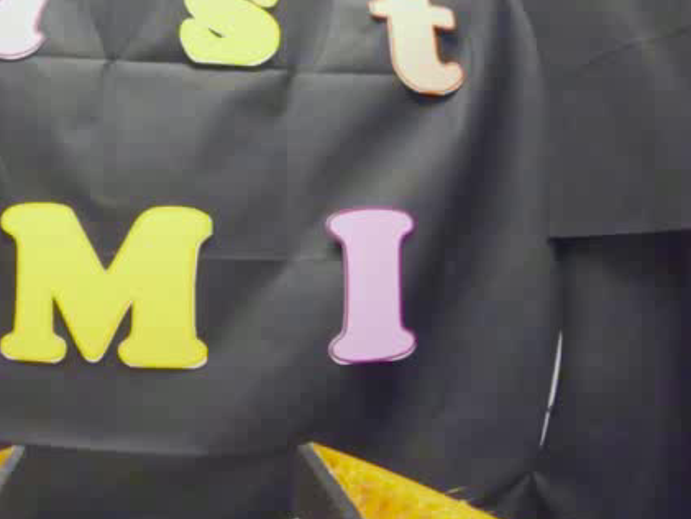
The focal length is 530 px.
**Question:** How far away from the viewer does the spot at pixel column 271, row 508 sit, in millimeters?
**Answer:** Approximately 862 millimeters.

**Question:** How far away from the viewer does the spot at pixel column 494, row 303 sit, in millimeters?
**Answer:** Approximately 1000 millimeters.

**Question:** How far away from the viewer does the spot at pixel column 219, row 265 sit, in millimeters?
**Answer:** Approximately 875 millimeters.

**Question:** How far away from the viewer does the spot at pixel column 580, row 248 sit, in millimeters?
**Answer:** Approximately 1003 millimeters.

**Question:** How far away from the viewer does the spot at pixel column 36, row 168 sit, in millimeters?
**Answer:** Approximately 777 millimeters.

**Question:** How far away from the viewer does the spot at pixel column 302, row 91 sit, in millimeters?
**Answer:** Approximately 959 millimeters.

